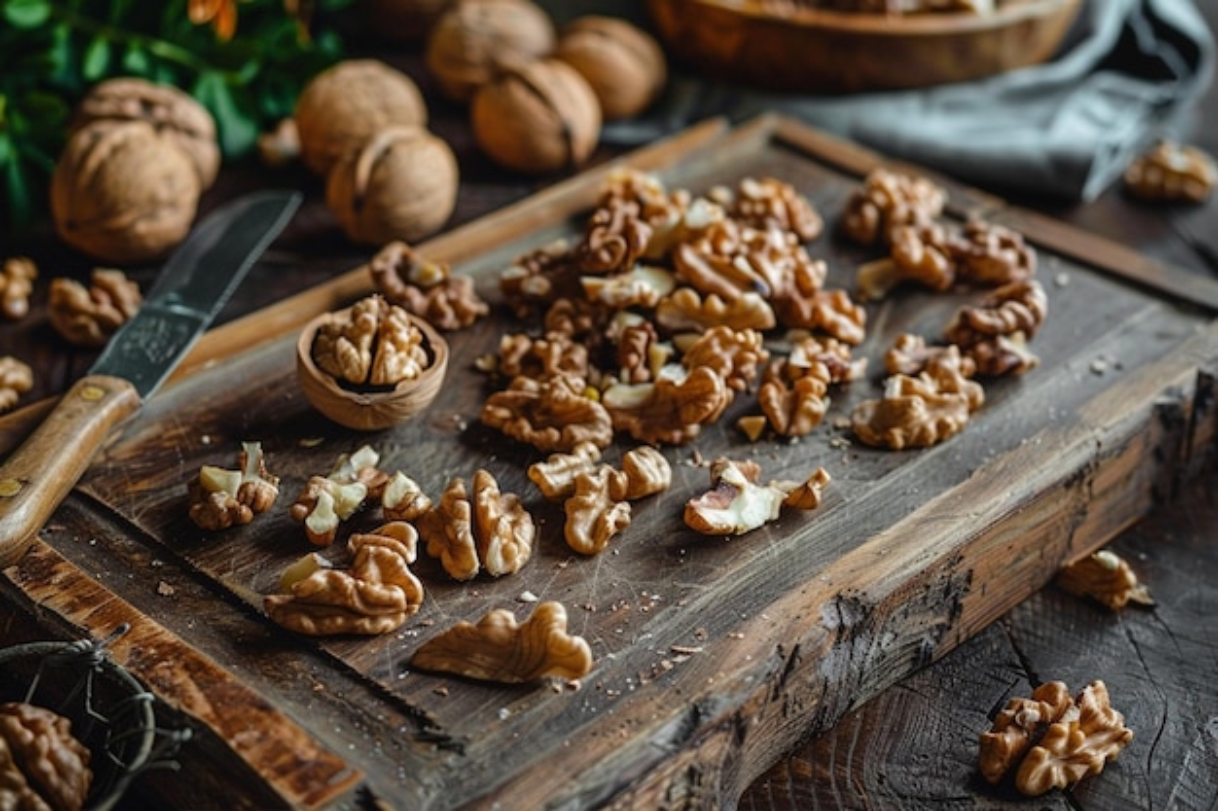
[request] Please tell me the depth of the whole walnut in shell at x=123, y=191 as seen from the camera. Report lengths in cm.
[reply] 63.6 cm
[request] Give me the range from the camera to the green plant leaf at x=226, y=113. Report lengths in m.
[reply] 0.714 m
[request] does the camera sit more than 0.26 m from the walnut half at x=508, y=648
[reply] yes
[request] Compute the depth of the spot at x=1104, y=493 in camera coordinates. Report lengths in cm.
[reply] 57.6 cm
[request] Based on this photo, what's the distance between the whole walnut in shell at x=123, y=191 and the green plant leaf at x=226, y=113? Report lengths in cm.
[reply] 8.5 cm
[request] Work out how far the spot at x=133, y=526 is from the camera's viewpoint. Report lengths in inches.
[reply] 21.2 in
